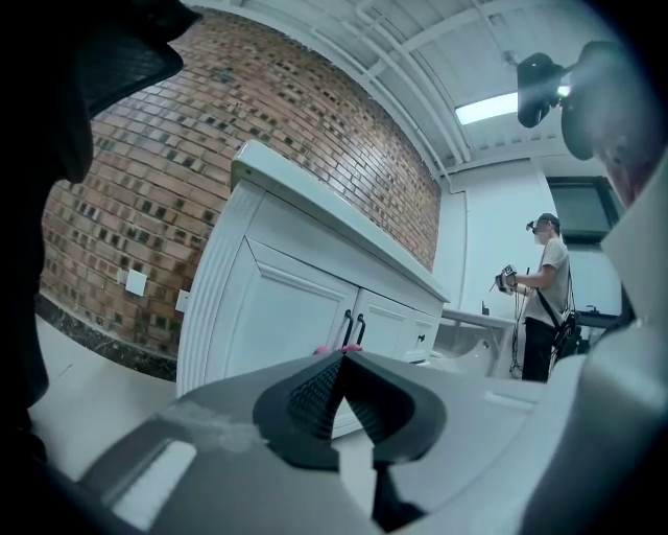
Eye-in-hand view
Q: At what distance from the camera does pixel (303,303) appear? Measure in centimetres.
A: 30.7 cm
Q: Is pixel (323,214) in front of pixel (212,160), as seen from the camera?
A: yes
Q: Judge whether pixel (296,132) lies more than 140 cm away from the camera.
A: no
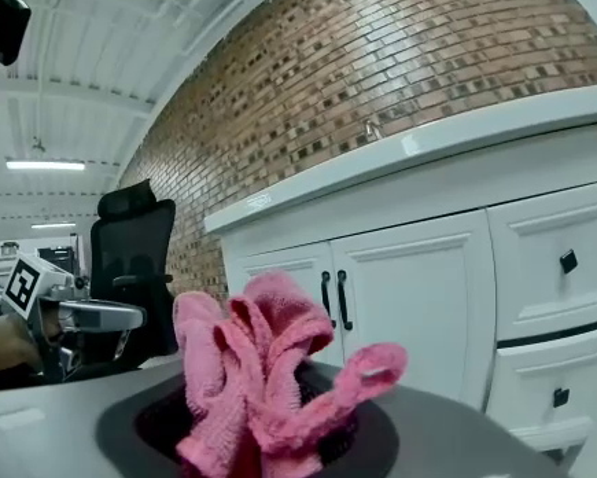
Q: At what distance from the camera does pixel (88,133) appear? Measure in centimetres.
A: 179.6 cm
Q: Is pixel (227,169) in front of pixel (347,291), as seen from the camera?
A: no
Q: Judge whether pixel (194,359) lies more than 4.6 cm away from the camera.
A: yes
